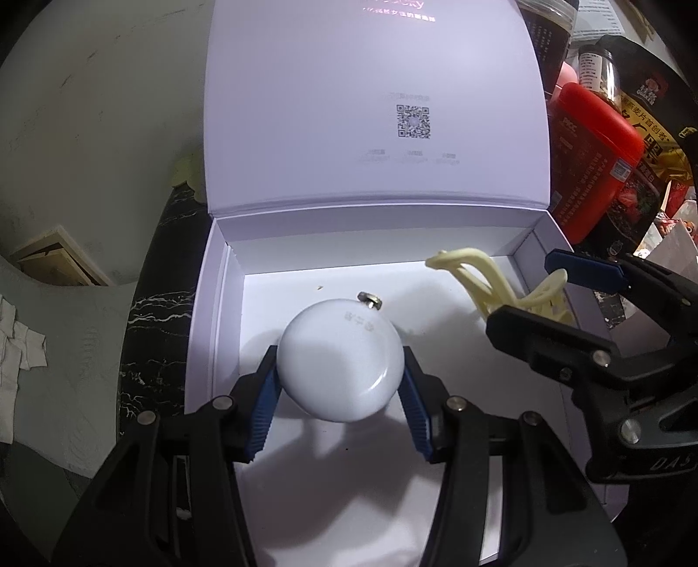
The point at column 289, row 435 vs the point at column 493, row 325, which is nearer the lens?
The point at column 493, row 325
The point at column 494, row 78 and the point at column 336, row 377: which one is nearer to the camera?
The point at column 336, row 377
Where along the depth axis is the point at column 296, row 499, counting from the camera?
10.4 centimetres
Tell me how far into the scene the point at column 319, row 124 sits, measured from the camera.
11.8 centimetres
